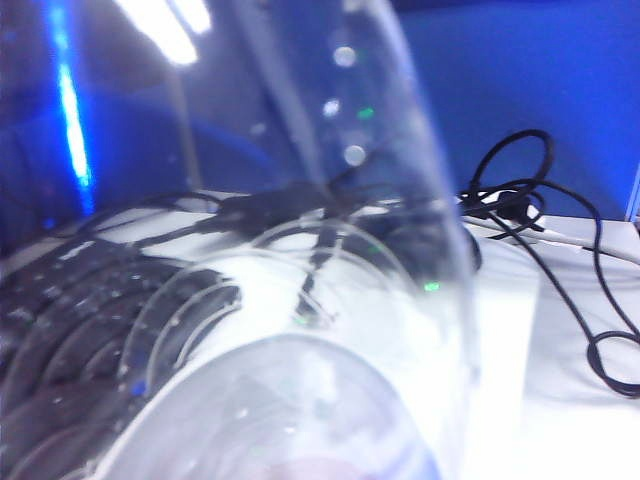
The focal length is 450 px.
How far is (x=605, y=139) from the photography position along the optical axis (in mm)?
430

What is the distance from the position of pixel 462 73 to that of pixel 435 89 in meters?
0.031

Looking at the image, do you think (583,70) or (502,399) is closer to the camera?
(502,399)

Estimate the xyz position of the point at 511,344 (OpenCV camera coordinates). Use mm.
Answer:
(112, 63, 279)

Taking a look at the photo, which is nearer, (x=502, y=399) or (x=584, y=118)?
(x=502, y=399)

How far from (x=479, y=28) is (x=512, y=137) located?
0.115 metres

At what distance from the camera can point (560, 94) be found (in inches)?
16.99

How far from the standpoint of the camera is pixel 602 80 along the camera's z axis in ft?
1.349

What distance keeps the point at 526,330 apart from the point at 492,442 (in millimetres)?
93

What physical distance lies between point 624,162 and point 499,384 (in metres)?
0.301

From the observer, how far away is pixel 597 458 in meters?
0.243

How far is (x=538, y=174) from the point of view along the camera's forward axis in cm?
34.0

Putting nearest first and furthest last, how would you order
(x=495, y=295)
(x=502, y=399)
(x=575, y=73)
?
(x=502, y=399)
(x=495, y=295)
(x=575, y=73)

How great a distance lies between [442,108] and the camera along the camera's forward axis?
0.487m

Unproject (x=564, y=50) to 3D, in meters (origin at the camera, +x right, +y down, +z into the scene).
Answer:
(0.215, -0.174, 0.415)

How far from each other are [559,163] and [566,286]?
14.6 centimetres

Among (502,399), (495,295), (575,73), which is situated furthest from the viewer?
(575,73)

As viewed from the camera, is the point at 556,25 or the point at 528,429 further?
the point at 556,25

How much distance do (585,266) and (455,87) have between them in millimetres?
218

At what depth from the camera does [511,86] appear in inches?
17.64

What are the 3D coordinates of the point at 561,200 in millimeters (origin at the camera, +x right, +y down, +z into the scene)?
(235, -41, 461)

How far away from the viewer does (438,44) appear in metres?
0.467

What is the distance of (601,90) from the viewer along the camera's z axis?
41.5 cm
